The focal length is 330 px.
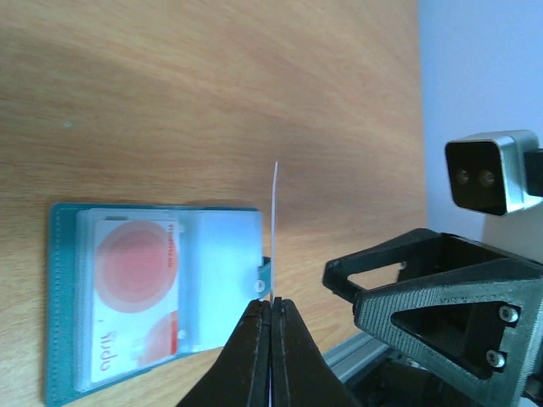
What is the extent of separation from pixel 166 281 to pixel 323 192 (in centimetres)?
21.6

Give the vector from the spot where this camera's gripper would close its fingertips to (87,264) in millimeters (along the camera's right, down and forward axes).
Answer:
(-96, 0, 78)

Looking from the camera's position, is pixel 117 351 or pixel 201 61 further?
pixel 201 61

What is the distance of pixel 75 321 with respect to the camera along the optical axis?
0.17 metres

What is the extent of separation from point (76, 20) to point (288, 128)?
19.5cm

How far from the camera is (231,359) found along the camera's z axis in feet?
0.20

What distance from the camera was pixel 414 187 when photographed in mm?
609

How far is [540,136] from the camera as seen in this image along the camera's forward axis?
22.74 inches

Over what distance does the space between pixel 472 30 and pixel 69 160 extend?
768 millimetres

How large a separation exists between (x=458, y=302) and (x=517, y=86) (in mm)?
650

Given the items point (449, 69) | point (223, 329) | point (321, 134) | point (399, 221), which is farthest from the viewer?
point (449, 69)

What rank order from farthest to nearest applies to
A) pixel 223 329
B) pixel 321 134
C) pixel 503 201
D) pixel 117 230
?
1. pixel 321 134
2. pixel 223 329
3. pixel 117 230
4. pixel 503 201

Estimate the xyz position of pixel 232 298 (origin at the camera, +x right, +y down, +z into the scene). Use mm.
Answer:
(-26, 71, 240)

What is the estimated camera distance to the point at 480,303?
14.9cm

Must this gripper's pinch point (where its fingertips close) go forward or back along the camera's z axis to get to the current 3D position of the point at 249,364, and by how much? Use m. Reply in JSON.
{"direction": "back", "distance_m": 0.034}

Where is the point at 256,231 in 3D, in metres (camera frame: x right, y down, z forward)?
(-0.009, 0.024, 0.261)

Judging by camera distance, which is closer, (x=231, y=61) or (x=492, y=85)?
(x=231, y=61)

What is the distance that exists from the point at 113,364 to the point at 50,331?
0.121 feet

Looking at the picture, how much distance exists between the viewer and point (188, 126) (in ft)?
0.79

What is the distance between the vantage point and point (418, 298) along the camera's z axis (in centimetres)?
14.1

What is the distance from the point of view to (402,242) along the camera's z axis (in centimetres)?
19.7

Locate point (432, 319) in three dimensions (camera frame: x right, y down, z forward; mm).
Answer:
(93, 67, 187)

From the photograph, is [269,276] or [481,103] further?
[481,103]

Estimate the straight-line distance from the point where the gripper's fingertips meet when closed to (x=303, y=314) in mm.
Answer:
254

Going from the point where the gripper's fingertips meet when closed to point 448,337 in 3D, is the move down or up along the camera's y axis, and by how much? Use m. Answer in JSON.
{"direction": "down", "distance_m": 0.039}

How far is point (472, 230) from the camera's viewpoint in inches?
25.28

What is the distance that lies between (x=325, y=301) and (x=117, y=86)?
28.8 centimetres
